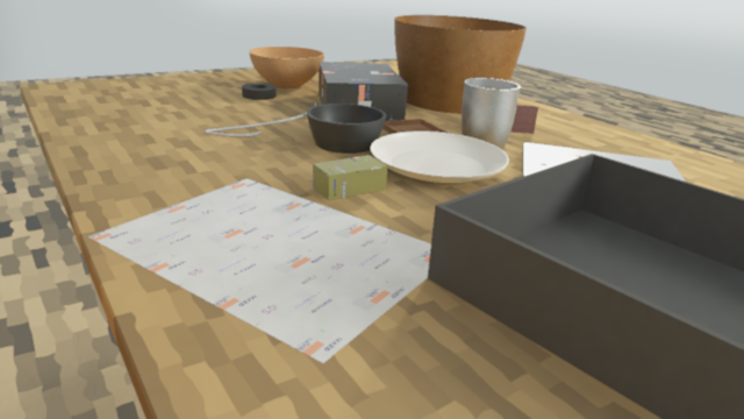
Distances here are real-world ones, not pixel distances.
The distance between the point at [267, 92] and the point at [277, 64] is 2.9 inches.
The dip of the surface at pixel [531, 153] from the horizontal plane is 0°.
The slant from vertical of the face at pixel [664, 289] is 90°.
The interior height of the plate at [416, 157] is 0.8 inches.
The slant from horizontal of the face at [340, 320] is 0°.
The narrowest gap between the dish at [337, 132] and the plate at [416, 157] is 0.4 inches.
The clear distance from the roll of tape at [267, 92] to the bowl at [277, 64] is 0.9 inches.
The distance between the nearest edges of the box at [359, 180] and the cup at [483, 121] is 8.7 inches.
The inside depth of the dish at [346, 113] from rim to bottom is 1.8 inches.
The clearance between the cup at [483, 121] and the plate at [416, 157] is 0.9 inches.
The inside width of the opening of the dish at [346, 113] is 4.3 inches.
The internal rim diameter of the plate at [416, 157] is 7.3 inches.
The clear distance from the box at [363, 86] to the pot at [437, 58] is 0.5 inches.
